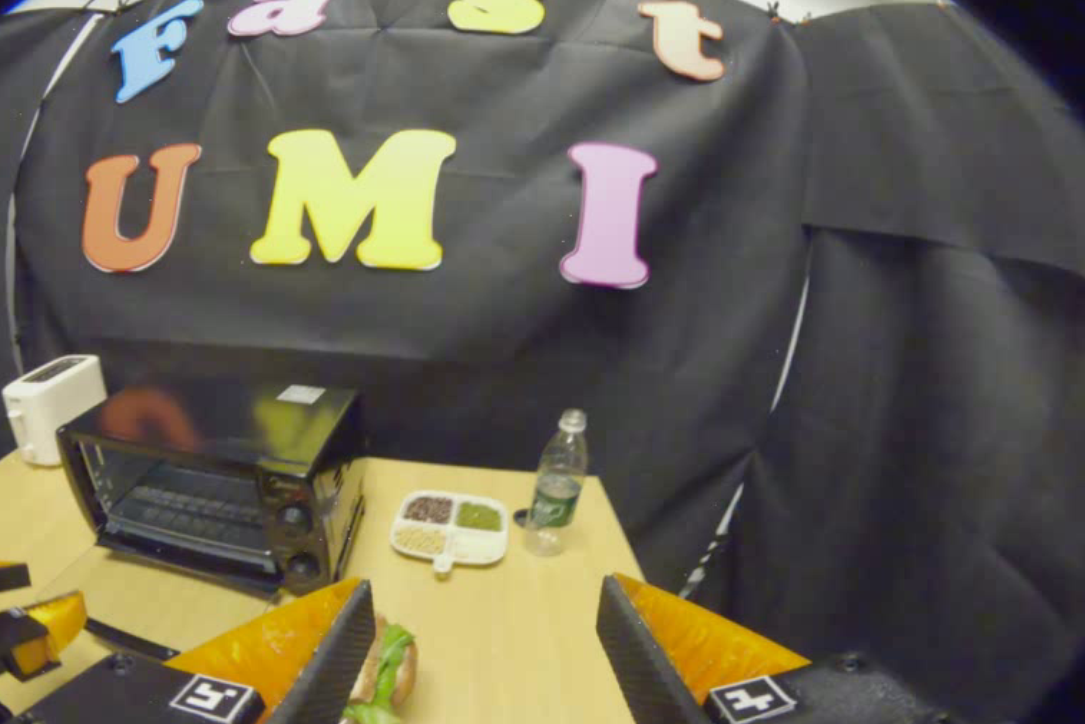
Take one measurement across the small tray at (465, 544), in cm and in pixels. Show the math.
Physical span ~ 15.2 cm
Opposite edges: (391, 528), (506, 541)
Span in pixels = sqrt((506 - 391)**2 + (541 - 528)**2) = 116 px
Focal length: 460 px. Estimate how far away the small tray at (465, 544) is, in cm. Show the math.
Depth = focal length * physical span / span in pixels = 460 * 15.2 / 116 = 60.3 cm
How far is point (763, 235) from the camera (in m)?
0.727
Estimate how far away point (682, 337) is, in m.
0.807
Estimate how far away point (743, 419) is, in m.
0.849
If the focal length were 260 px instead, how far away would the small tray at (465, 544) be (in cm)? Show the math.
Depth = focal length * physical span / span in pixels = 260 * 15.2 / 116 = 34.1 cm
